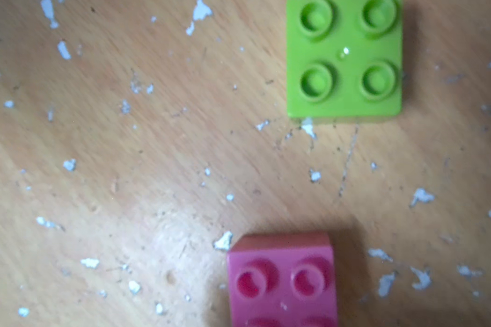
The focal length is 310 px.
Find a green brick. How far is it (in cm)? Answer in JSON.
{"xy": [344, 29], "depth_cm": 8.8}
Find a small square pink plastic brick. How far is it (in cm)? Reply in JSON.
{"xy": [282, 280], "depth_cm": 9.1}
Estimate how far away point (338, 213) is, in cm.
10.8
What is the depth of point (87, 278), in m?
0.121
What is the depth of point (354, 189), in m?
0.107
